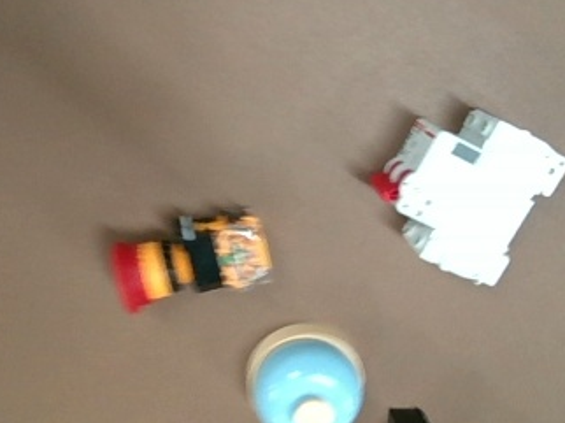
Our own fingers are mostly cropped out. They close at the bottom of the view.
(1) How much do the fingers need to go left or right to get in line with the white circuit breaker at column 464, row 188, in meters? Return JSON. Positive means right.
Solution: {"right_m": 0.124}
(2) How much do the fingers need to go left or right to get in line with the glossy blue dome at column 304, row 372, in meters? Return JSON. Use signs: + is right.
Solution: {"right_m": 0.050}
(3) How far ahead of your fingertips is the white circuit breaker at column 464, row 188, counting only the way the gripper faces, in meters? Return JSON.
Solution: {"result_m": 0.167}
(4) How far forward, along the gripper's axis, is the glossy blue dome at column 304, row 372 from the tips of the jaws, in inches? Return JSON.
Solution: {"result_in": 7.2}
